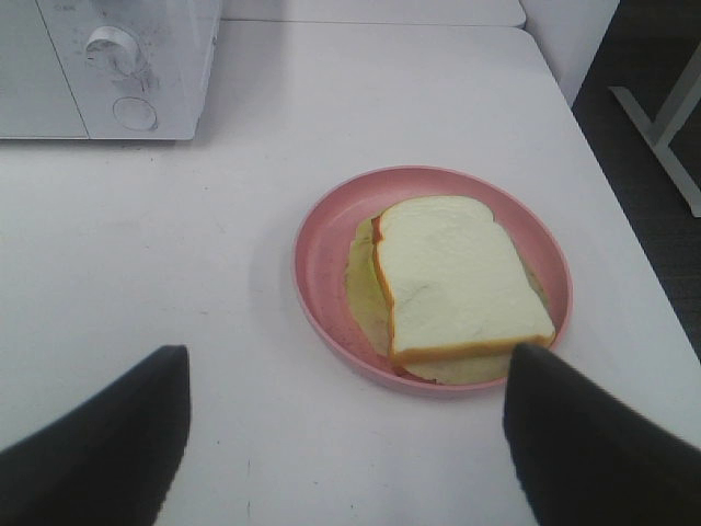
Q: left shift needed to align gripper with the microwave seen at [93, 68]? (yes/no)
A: yes
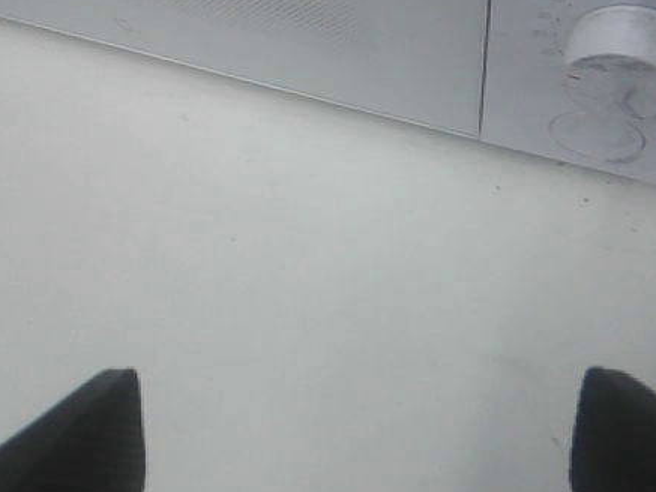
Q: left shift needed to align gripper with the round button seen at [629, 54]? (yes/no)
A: no
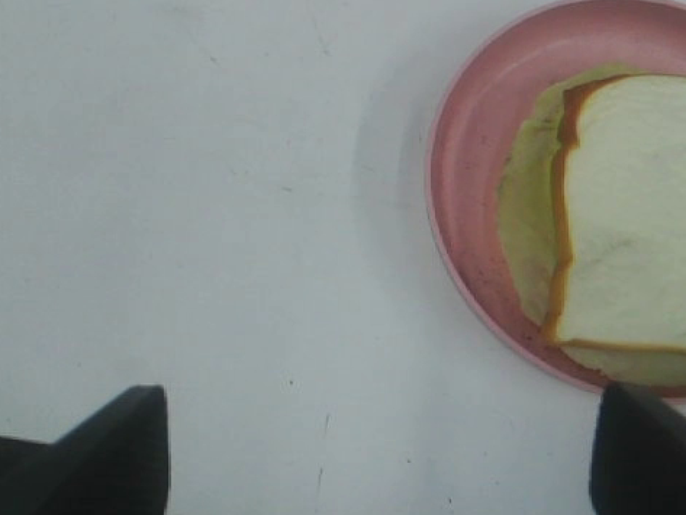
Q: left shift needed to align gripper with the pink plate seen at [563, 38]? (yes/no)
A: no
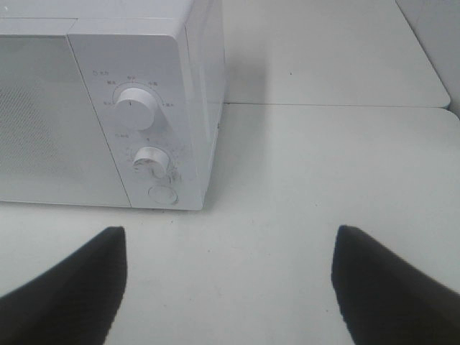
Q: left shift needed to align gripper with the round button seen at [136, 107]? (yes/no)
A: yes
